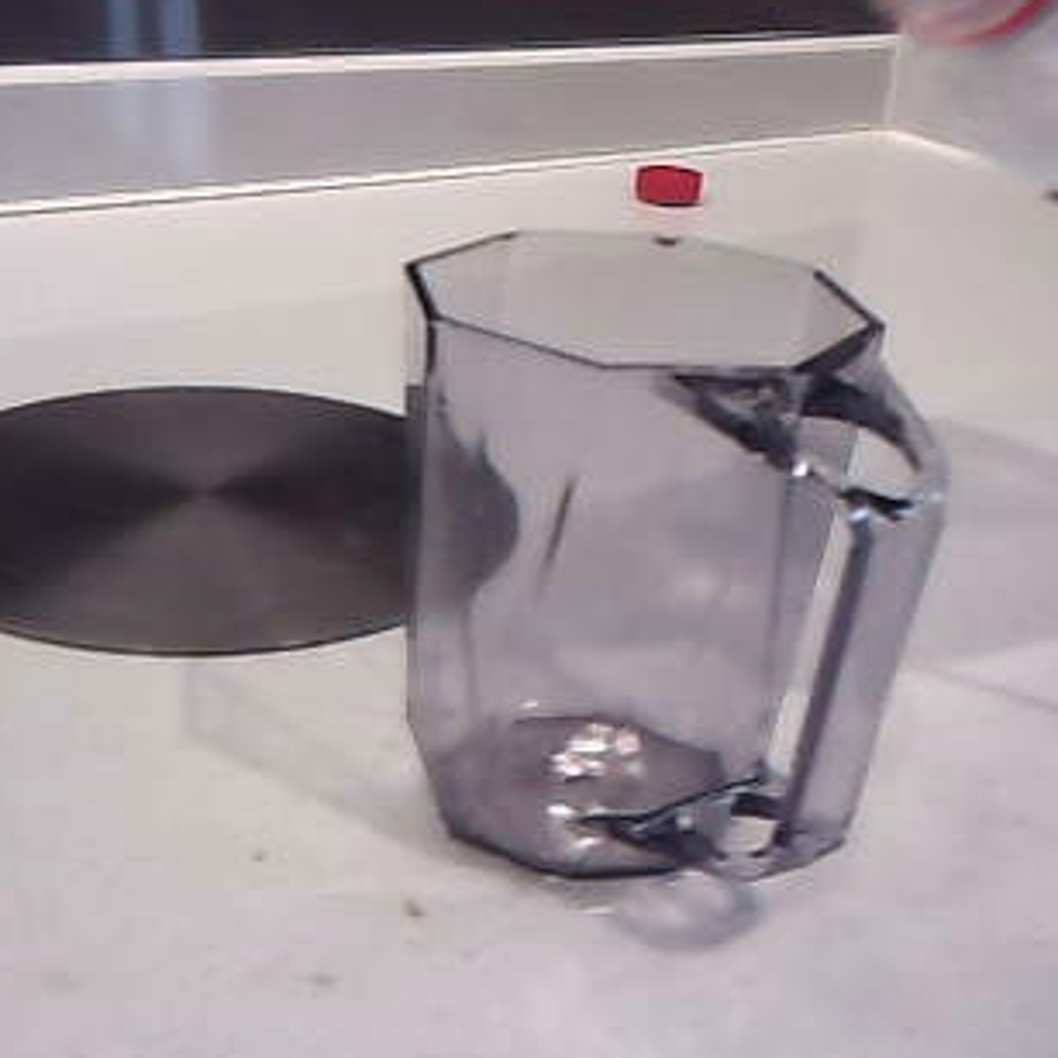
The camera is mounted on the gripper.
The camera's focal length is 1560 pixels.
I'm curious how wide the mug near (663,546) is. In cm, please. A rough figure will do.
About 9 cm.

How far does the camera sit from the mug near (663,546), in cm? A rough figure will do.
About 25 cm.

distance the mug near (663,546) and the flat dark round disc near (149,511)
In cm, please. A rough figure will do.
About 20 cm.

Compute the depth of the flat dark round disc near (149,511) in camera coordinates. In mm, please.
About 410 mm.

